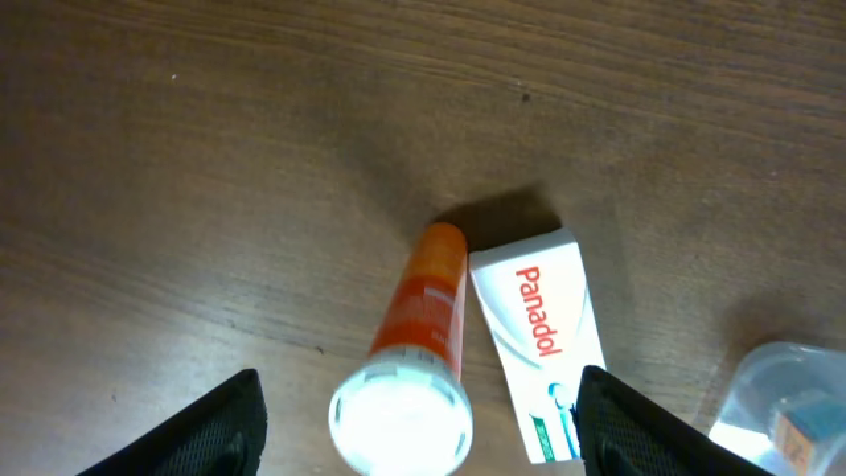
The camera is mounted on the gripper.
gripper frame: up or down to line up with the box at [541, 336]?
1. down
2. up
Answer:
1. down
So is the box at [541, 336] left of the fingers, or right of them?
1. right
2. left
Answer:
1. right
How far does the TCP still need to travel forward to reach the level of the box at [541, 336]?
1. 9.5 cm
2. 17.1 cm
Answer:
1. 9.5 cm
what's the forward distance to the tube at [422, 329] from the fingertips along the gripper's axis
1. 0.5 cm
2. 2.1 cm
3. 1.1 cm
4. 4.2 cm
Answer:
2. 2.1 cm
